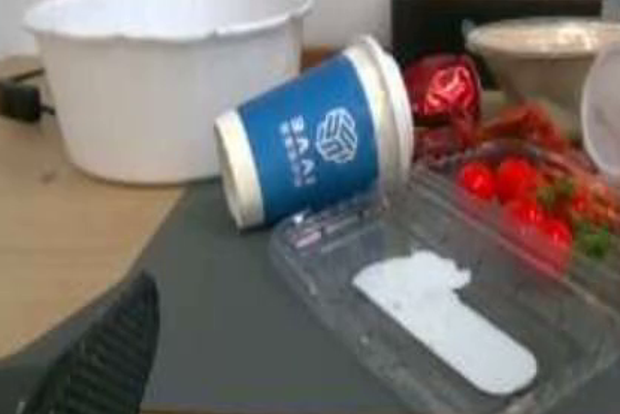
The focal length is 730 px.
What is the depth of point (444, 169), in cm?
48.9
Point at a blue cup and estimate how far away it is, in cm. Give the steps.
Pixel: (320, 141)
Edges: (220, 161), (407, 101)
Size in the image = √((407 − 220)² + (161 − 101)²) = 196 px
Actual size ≈ 12.1 cm
Depth = focal length × actual size ÷ size in the image = 730 × 12.1 ÷ 196 = 45.1 cm
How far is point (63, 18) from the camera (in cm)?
58.6
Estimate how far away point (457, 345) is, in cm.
34.4
